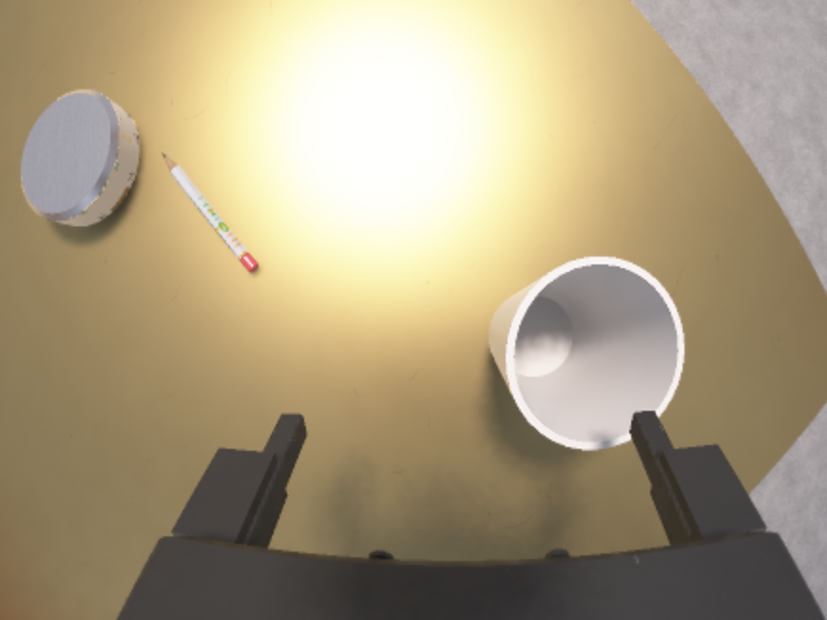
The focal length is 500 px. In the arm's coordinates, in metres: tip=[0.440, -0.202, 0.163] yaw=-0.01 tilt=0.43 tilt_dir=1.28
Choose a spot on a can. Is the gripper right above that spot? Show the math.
Can: pixel (80, 158)
Spot straight below the gripper: (438, 367)
Offset right in the picture ≈ -0.217 m
Offset up in the picture ≈ 0.123 m
Picture right, in the arm's axes = (cos(yaw), sin(yaw)) = (cos(-0.01), sin(-0.01)) = (1.000, -0.010)
Picture up, in the arm's axes = (-sin(yaw), cos(yaw)) = (0.010, 1.000)
Move = offset right · picture right + offset up · picture up = -0.217 · (1.000, -0.010) + 0.123 · (0.010, 1.000) = (-0.216, 0.125) m
New position = tip + move = (0.440, -0.202) + (-0.216, 0.125) = (0.224, -0.077) m
Distance to move = √((-0.216)² + 0.125²) = 0.250 m
Lined up (within 0.02 m)? 0.250 ≥ 0.02, so no
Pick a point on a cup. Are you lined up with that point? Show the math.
Cup: pixel (590, 350)
Spot straight below the gripper: (438, 367)
Offset right in the picture ≈ 0.082 m
Offset up in the picture ≈ 0.010 m
Picture right, in the arm's axes = (cos(yaw), sin(yaw)) = (cos(-0.01), sin(-0.01)) = (1.000, -0.010)
Picture up, in the arm's axes = (-sin(yaw), cos(yaw)) = (0.010, 1.000)
Move = offset right · picture right + offset up · picture up = 0.082 · (1.000, -0.010) + 0.010 · (0.010, 1.000) = (0.082, 0.009) m
New position = tip + move = (0.440, -0.202) + (0.082, 0.009) = (0.522, -0.193) m
Distance to move = √(0.082² + 0.009²) = 0.082 m
Lined up (within 0.02 m)? 0.082 ≥ 0.02, so no
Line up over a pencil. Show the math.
Pencil: pixel (211, 215)
Spot straight below the gripper: (438, 367)
Offset right in the picture ≈ -0.134 m
Offset up in the picture ≈ 0.089 m
Picture right, in the arm's axes = (cos(yaw), sin(yaw)) = (cos(-0.01), sin(-0.01)) = (1.000, -0.010)
Picture up, in the arm's axes = (-sin(yaw), cos(yaw)) = (0.010, 1.000)
Move = offset right · picture right + offset up · picture up = -0.134 · (1.000, -0.010) + 0.089 · (0.010, 1.000) = (-0.133, 0.090) m
New position = tip + move = (0.440, -0.202) + (-0.133, 0.090) = (0.307, -0.112) m
Distance to move = √((-0.133)² + 0.090²) = 0.161 m
Lined up already (within 0.02 m)? 0.161 ≥ 0.02, so no
